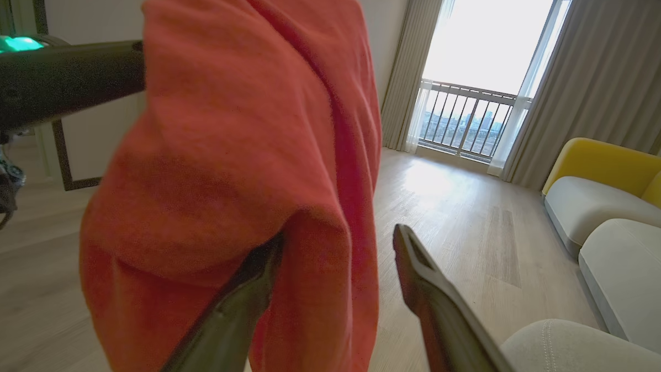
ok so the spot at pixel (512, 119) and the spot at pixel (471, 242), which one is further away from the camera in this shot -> spot at pixel (512, 119)
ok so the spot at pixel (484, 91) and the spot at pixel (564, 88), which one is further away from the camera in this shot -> spot at pixel (484, 91)
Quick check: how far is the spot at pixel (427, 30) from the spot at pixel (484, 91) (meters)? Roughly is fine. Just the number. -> 1.0
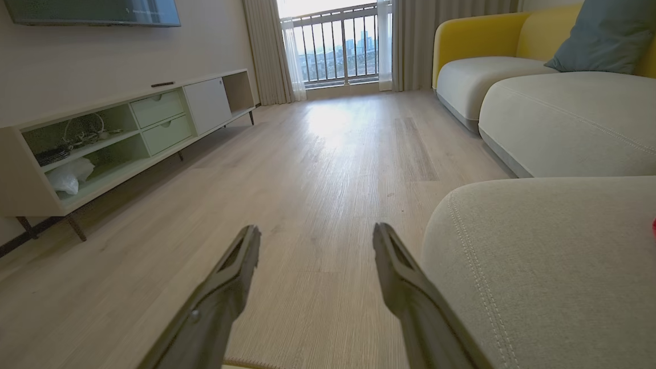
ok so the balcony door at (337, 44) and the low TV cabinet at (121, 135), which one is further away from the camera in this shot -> balcony door
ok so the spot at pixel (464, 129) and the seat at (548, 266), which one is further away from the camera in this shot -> spot at pixel (464, 129)
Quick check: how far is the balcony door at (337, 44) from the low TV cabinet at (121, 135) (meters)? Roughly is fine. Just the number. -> 2.7
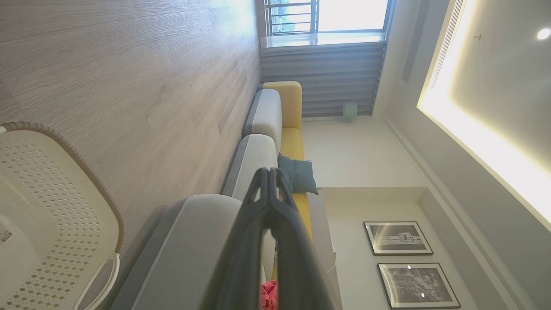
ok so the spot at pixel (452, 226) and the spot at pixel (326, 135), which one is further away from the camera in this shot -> spot at pixel (326, 135)
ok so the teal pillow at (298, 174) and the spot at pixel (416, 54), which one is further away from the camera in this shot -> spot at pixel (416, 54)
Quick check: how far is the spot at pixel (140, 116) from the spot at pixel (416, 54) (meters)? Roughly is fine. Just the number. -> 3.8
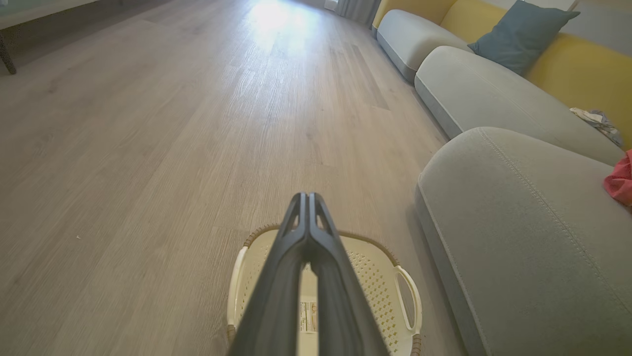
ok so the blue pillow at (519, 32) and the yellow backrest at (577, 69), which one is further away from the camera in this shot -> blue pillow
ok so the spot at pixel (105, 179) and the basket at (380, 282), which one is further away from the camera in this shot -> spot at pixel (105, 179)
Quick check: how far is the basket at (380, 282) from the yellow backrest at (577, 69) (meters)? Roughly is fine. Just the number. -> 1.5
